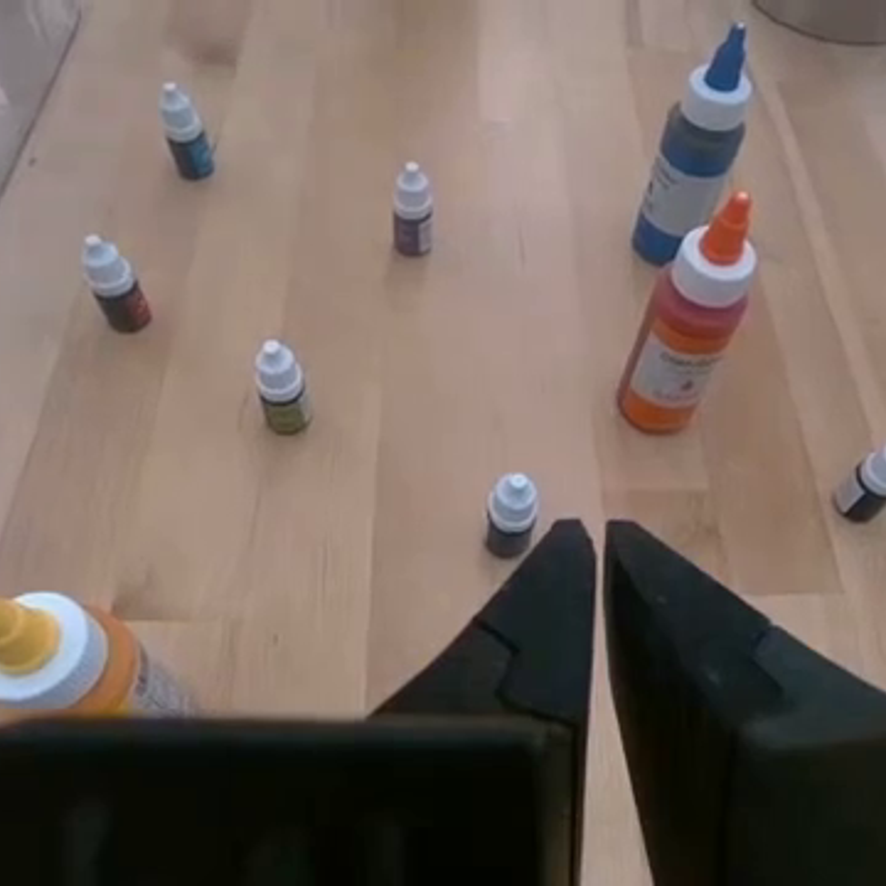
Between the small dark bottle located at column 515, row 495 and the small white-capped bottle located at column 279, row 372, which has the larger pixel column number, counting from the image's left edge: the small dark bottle located at column 515, row 495 or the small white-capped bottle located at column 279, row 372? the small dark bottle
Knock the small white-capped bottle located at column 279, row 372 into the small dark bottle located at column 515, row 495: which way does the small dark bottle located at column 515, row 495 go on camera, left or right? right
